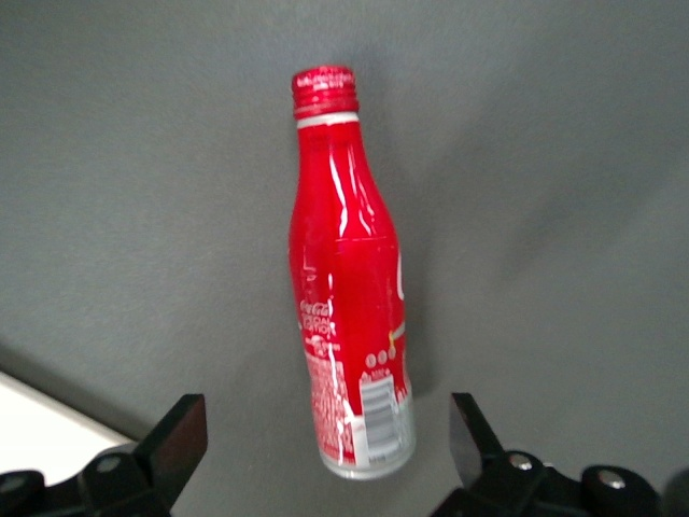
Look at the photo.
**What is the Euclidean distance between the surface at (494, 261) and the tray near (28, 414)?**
Roughly 26.3 centimeters.

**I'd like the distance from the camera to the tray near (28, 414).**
It's roughly 22.0 centimeters from the lens.

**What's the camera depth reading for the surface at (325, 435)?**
Maybe 17.5 centimeters.

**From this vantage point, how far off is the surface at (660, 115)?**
Roughly 20.9 centimeters.

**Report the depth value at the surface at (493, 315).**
Approximately 22.8 centimeters.

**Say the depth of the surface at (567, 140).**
About 20.9 centimeters from the camera.

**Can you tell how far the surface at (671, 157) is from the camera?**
21.4 centimeters, roughly.

